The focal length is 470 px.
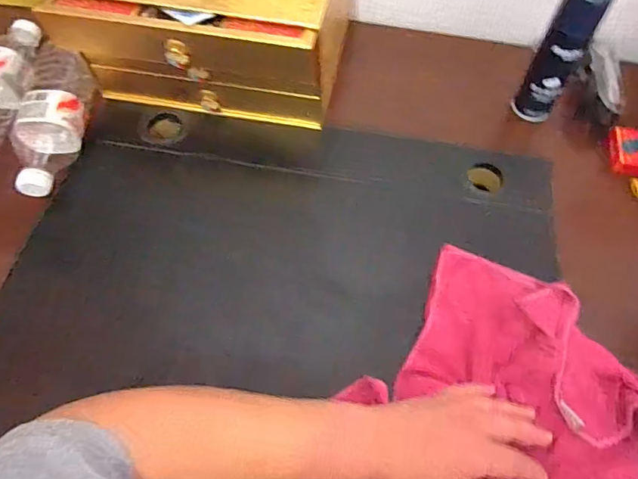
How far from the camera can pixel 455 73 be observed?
0.790 m

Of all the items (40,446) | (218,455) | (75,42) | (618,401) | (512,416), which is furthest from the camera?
(75,42)

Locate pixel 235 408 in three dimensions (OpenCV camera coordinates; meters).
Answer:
(-0.061, 0.124, 0.369)

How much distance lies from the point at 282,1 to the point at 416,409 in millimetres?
421

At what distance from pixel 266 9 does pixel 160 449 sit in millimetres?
418

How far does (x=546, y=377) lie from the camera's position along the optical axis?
0.462 metres

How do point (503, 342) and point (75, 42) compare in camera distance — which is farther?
point (75, 42)

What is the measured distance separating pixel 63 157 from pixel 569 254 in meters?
0.661

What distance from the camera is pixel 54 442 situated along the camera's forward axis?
0.305 m

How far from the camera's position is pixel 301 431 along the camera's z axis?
0.364m

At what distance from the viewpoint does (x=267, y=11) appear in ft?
1.611

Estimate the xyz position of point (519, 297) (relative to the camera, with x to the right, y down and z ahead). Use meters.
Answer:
(0.212, 0.060, 0.486)

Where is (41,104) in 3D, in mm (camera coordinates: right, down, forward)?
(-322, -160, 569)

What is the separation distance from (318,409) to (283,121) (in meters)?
0.389

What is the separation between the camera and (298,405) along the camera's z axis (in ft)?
1.219

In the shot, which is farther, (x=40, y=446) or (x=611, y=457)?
(x=611, y=457)

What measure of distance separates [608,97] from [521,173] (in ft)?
0.545

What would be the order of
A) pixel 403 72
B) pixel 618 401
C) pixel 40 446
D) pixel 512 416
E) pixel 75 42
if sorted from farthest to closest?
pixel 403 72, pixel 75 42, pixel 618 401, pixel 512 416, pixel 40 446

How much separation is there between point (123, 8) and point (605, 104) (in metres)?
0.594

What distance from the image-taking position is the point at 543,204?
1.823 feet

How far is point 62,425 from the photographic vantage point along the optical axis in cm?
31.9

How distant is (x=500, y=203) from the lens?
57.5 cm

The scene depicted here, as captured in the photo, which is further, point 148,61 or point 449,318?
point 148,61
